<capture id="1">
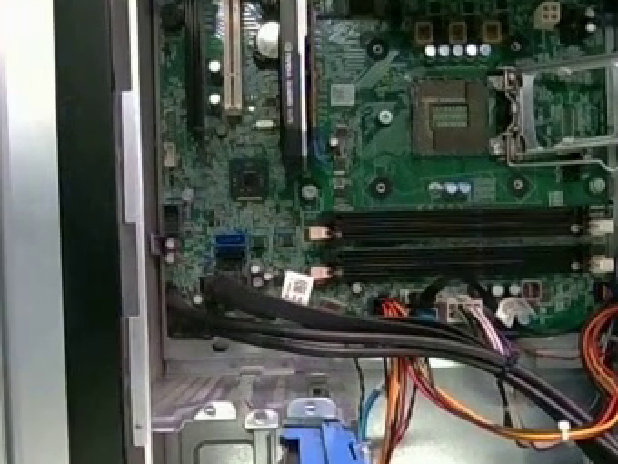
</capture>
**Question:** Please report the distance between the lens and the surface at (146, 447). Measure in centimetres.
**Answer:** 23.8

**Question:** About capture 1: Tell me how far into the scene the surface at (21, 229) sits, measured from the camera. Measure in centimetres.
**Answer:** 40.9

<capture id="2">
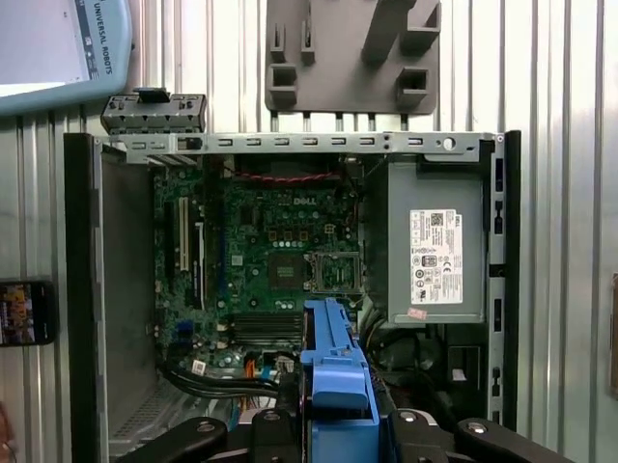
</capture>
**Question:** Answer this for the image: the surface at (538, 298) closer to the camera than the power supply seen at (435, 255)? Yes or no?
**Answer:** No

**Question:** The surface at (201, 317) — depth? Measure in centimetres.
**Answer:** 45.7

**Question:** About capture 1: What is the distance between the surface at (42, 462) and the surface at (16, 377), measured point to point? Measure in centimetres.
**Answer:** 5.1

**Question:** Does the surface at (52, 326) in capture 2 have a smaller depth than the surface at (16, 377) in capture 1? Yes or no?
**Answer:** No

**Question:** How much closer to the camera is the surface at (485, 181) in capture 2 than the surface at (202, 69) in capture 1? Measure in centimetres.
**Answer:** 8.9

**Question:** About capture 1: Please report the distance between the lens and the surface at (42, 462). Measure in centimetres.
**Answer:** 39.9

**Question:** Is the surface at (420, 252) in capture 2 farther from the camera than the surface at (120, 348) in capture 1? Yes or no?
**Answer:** Yes

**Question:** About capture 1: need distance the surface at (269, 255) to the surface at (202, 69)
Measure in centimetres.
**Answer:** 10.5

